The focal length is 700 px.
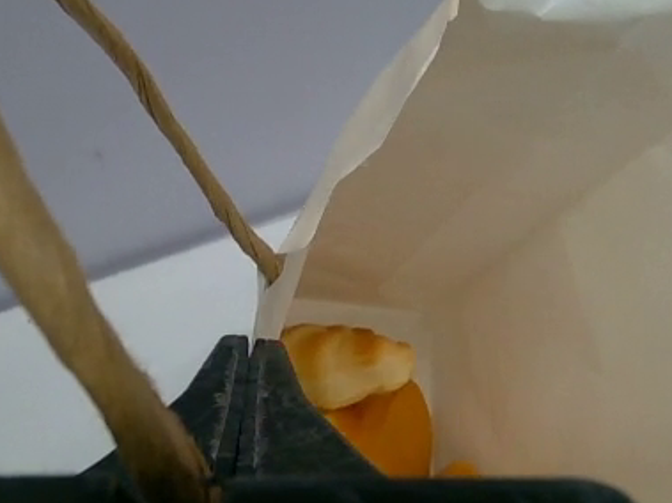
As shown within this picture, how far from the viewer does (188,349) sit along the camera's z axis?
0.493 meters

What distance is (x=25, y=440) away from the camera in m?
0.467

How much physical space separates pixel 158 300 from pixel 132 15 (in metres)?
0.235

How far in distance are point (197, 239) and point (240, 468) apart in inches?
18.48

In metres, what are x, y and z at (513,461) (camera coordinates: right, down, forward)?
(0.080, 0.095, 0.317)

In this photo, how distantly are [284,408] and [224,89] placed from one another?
33.7 centimetres

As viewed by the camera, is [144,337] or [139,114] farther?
[144,337]

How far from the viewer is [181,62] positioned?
0.379 meters

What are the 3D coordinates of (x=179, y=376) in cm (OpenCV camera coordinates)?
(-11.1, 8.9, 48.4)

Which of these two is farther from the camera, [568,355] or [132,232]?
[132,232]

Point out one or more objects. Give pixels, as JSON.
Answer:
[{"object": "bag", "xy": [630, 245]}, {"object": "bread", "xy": [348, 363]}]

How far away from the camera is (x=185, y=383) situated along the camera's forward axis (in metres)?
0.481

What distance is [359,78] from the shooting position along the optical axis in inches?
17.53

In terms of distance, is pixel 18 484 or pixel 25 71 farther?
pixel 25 71

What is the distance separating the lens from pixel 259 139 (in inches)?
18.20

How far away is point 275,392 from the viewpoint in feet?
0.348

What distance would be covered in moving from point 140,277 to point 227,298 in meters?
0.073

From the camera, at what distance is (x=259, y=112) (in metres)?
0.439
